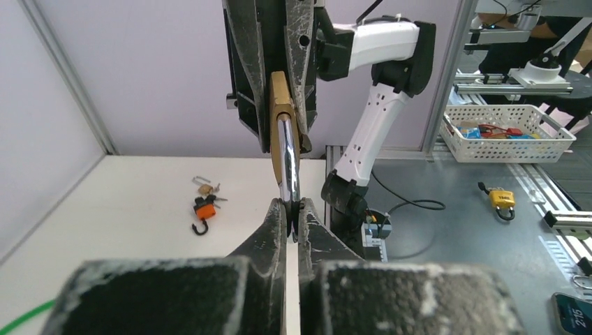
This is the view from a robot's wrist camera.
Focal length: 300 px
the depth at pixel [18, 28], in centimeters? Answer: About 71.0cm.
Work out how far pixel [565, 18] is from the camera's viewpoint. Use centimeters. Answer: 93.3cm.
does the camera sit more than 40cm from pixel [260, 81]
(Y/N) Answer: N
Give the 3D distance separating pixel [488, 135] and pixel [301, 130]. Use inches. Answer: About 36.6in.
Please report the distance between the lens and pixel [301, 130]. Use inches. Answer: It's 7.5in away.
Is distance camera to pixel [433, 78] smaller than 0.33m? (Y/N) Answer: N
